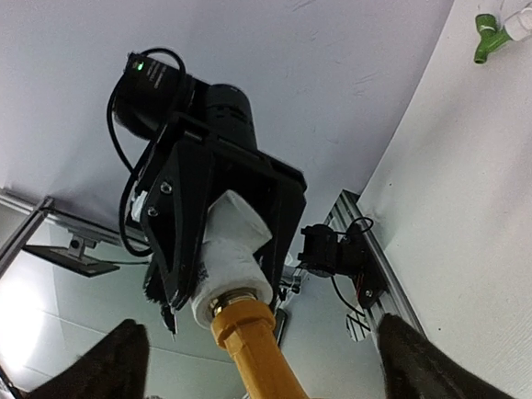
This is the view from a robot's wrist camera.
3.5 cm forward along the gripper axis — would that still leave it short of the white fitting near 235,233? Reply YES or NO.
YES
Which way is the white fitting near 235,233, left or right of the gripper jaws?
Confirmed: left.
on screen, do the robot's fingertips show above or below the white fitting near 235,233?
In the photo, the robot's fingertips are below the white fitting near 235,233.
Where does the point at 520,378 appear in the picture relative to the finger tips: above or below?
The point at 520,378 appears below the finger tips in the picture.
